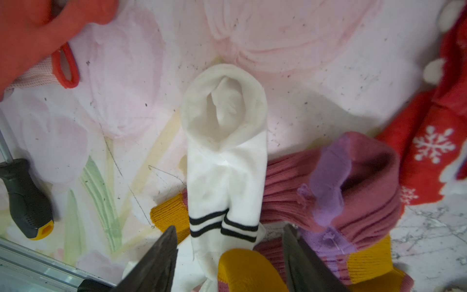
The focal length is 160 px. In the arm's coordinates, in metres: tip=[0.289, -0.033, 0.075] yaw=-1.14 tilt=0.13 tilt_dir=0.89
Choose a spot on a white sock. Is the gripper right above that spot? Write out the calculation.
White sock: pixel (216, 204)
Going straight down, the gripper lands at: (233, 191)
Gap right in the image ≈ -0.013 m
Gap up in the image ≈ -0.013 m
Image right, in the arm's axes = (cos(yaw), sin(yaw)) = (cos(-1.14), sin(-1.14)) = (0.418, -0.909)
Image up, in the arm's axes = (-sin(yaw), cos(yaw)) = (0.909, 0.418)
Move = gap right × image right + gap up × image up = -0.013 × (0.418, -0.909) + (-0.013) × (0.909, 0.418) = (-0.017, 0.006) m
Goal = tip + move = (0.289, -0.033) + (-0.017, 0.006) = (0.272, -0.027) m
Distance to move = √((-0.017)² + 0.006²) = 0.018 m
Lined up (within 0.02 m)? 0.018 < 0.02, so yes
